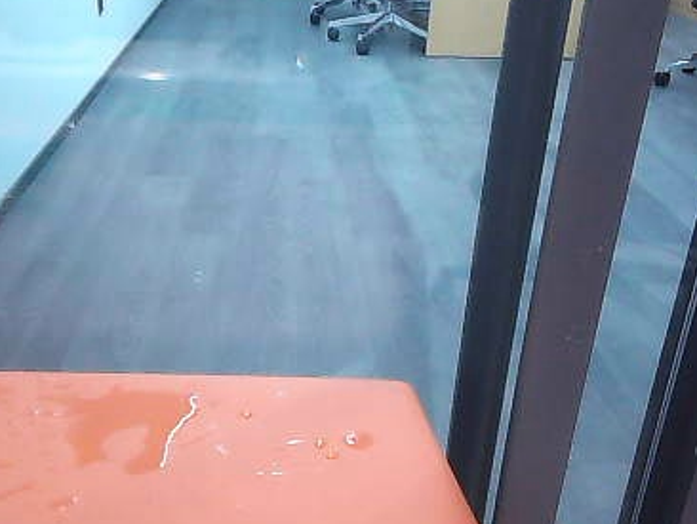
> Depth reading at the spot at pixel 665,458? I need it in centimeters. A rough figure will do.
The camera is 55 cm from the spot at pixel 665,458.
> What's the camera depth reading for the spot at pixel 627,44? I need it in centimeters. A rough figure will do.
It's roughly 41 cm from the lens.
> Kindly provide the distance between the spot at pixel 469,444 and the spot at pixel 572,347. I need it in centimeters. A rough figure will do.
roughly 19 cm
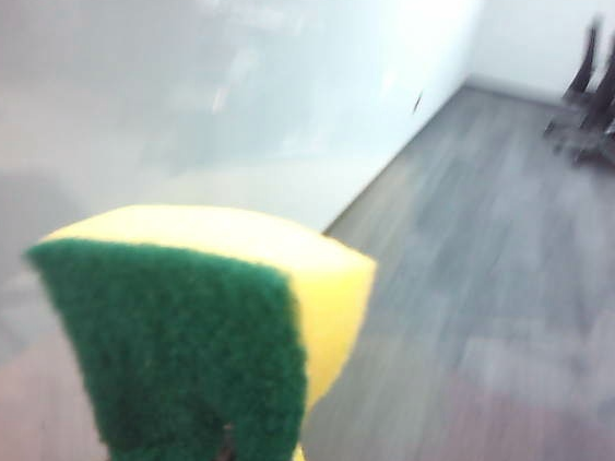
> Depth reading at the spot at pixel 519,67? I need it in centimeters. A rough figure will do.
The camera is 510 cm from the spot at pixel 519,67.
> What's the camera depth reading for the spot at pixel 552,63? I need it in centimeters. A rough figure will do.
It's roughly 489 cm from the lens.
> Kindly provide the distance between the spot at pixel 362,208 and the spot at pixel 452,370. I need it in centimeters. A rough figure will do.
roughly 120 cm
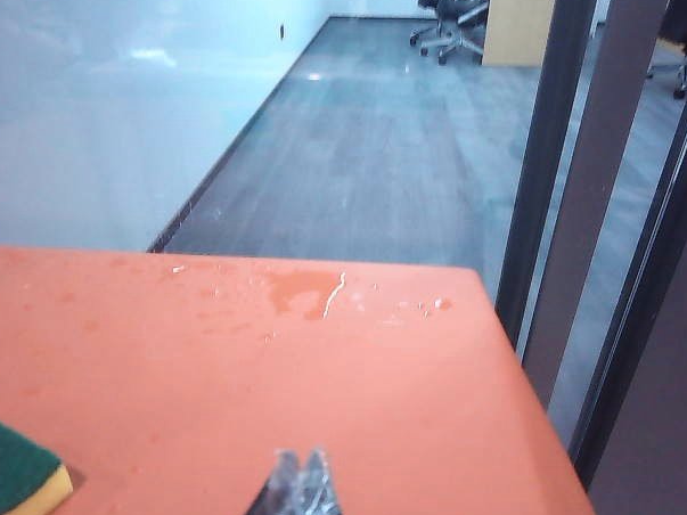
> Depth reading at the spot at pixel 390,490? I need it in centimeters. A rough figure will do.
The camera is 30 cm from the spot at pixel 390,490.
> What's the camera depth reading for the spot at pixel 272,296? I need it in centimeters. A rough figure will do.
It's roughly 46 cm from the lens.
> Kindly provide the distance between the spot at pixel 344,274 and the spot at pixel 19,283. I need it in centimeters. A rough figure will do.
roughly 29 cm
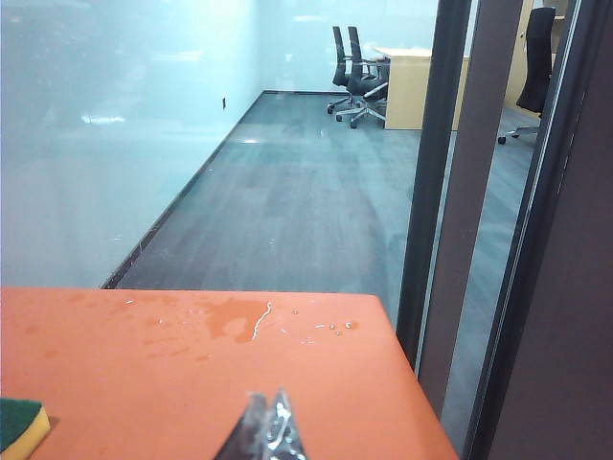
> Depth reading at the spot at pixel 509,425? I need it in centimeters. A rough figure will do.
The camera is 57 cm from the spot at pixel 509,425.
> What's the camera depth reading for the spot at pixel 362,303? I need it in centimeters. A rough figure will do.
It's roughly 50 cm from the lens.
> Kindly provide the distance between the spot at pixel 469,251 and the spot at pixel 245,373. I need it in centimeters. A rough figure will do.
roughly 25 cm
